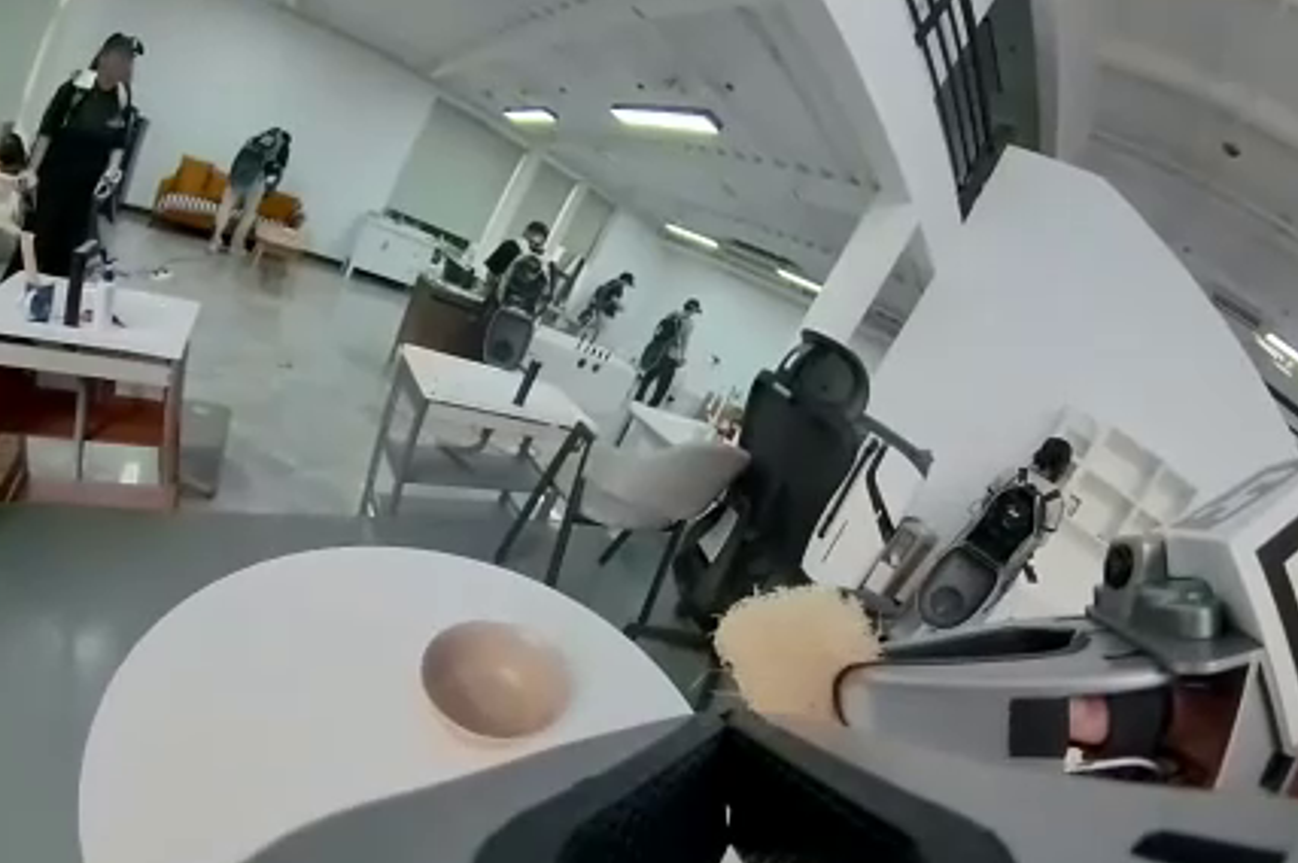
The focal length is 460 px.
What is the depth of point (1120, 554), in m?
0.15
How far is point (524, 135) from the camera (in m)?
4.47
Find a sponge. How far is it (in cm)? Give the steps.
Location: (797, 651)
Endpoints: (730, 610), (839, 676)
Size in pixels = √((839 − 730)² + (676 − 610)²) = 127 px
True size ≈ 4.5 cm
Depth = focal length × true size / size in pixels = 460 × 4.5 / 127 = 16.3 cm
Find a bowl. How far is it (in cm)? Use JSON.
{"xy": [493, 676], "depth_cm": 35.0}
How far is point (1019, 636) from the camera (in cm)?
16.1
